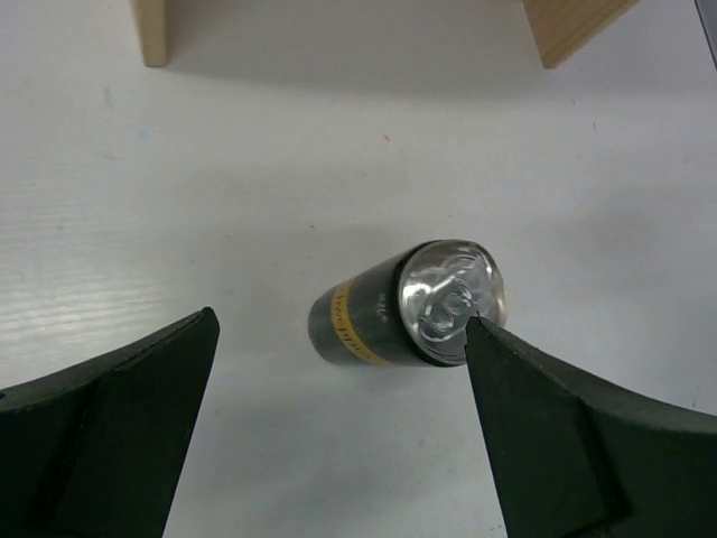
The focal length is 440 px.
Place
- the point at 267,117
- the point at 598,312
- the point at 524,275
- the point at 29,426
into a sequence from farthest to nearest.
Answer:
1. the point at 598,312
2. the point at 524,275
3. the point at 267,117
4. the point at 29,426

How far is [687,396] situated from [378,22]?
1.550 ft

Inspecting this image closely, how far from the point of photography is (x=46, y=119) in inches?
10.73

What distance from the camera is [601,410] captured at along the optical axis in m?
0.07

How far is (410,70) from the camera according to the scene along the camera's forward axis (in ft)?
1.27

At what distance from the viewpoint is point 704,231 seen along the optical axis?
0.51 metres

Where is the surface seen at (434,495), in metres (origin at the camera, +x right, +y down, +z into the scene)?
(0.057, 0.164, 0.319)

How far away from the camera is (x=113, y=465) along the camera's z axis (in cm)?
8.9

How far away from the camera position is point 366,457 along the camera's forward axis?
1.006 feet

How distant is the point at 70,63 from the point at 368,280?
0.25 meters

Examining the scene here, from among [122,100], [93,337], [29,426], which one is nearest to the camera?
[29,426]

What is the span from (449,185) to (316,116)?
5.00 inches

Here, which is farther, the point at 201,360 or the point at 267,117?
the point at 267,117

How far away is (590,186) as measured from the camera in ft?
1.47

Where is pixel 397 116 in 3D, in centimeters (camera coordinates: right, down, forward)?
(3.4, -13.3, 37.3)

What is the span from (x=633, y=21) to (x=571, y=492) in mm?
650

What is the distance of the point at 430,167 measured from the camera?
376mm

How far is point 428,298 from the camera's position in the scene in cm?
18.1

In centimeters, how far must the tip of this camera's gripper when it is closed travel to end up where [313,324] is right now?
14.8

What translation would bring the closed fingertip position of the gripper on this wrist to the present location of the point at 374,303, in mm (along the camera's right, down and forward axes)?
(14, -4, 47)

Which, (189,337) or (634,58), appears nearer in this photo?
(189,337)

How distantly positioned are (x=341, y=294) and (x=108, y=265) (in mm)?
148

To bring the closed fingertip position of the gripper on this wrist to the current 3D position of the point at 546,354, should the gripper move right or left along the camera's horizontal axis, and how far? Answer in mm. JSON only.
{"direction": "right", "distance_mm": 53}

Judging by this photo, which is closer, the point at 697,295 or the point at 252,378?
the point at 252,378

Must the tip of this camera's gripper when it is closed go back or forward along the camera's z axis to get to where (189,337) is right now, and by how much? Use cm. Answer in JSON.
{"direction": "back", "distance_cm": 2.2}

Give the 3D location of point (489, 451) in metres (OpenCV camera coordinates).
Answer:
(0.038, 0.051, 0.124)

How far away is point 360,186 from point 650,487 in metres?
0.31
